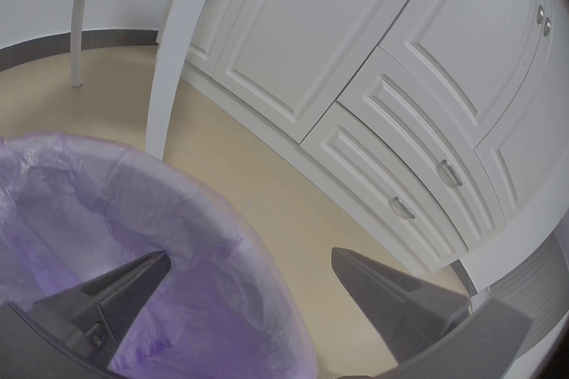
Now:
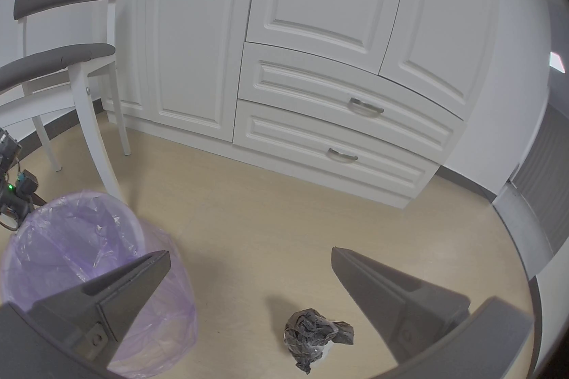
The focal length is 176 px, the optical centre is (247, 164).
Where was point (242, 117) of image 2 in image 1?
[328, 122]
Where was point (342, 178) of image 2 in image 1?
[387, 229]
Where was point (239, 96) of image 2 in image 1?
[339, 99]
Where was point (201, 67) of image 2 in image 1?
[311, 45]
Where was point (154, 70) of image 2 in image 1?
[246, 21]
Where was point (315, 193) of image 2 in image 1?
[358, 235]
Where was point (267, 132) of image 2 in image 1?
[345, 152]
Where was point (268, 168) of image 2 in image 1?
[321, 188]
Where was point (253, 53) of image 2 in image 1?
[380, 63]
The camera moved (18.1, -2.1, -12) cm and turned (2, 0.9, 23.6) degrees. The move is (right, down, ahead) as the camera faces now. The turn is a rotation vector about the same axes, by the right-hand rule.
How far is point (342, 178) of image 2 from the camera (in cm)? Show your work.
In image 1: (387, 229)
Lens distortion: too large to triangulate
Estimated depth ≈ 62.4 cm
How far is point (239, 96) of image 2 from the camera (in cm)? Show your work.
In image 1: (339, 99)
Lens distortion: too large to triangulate
Estimated depth ≈ 56.3 cm
